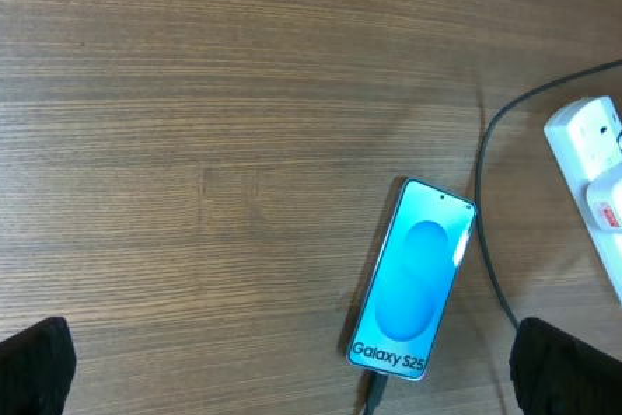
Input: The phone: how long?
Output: Around 14 cm, longest side.
